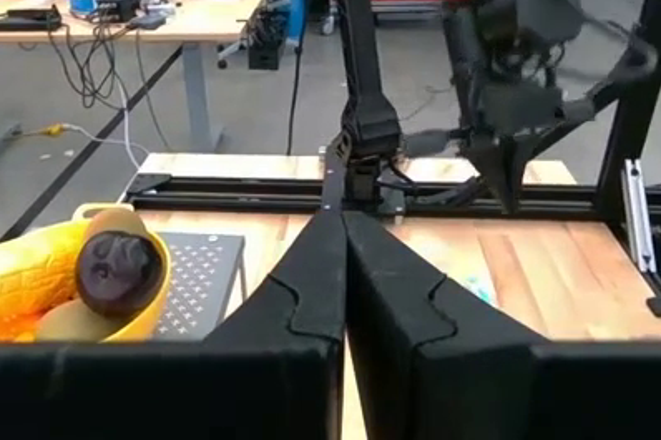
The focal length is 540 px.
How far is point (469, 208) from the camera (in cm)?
81.6
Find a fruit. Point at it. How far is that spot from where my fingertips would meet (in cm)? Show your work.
Where the fingertips would meet: pixel (343, 240), depth ~ 11.0 cm
Fruit: pixel (68, 322), depth ~ 34.9 cm
Ahead = object depth - fingertip depth = 34.9 - 11.0 = 23.9 cm
Right of the fingertips ~ -15.6 cm
Down from the fingertips ~ 9.6 cm
Total distance = sqrt(ahead**2 + right**2 + down**2) = sqrt(23.9**2 + (-15.6)**2 + 9.6**2) = 30.1 cm
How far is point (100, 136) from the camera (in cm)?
298.8
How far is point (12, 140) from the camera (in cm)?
297.0
